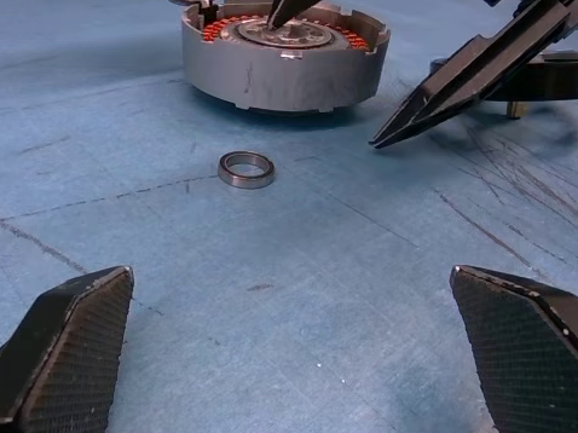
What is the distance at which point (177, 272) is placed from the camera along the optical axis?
5.01 inches

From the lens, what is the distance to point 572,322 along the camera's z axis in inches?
2.82

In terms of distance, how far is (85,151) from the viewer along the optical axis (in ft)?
0.57

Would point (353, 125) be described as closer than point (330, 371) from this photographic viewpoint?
No

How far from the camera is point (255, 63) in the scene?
19.0 centimetres

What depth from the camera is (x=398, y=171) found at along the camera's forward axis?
189mm

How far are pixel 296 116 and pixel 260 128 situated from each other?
0.074 ft

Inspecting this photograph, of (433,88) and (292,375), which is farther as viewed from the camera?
(433,88)

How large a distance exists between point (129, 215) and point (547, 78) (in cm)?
17.7

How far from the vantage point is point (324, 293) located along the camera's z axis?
0.13m

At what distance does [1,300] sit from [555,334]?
11.7cm

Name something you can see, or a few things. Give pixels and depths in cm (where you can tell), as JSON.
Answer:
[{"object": "rotor", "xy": [555, 73], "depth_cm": 20.6}, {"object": "ring", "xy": [246, 169]}, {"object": "housing", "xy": [283, 68], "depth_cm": 19.0}]

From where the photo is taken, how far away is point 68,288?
0.08 m

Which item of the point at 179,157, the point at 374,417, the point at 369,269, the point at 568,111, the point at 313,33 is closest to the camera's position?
the point at 374,417

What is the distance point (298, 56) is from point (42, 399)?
0.521 feet

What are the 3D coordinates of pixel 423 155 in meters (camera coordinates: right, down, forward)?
(0.056, -0.025, 0.204)

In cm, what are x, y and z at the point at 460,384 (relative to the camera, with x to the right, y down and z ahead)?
(3.9, 3.9, 11.0)

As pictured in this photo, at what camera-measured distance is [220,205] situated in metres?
0.16
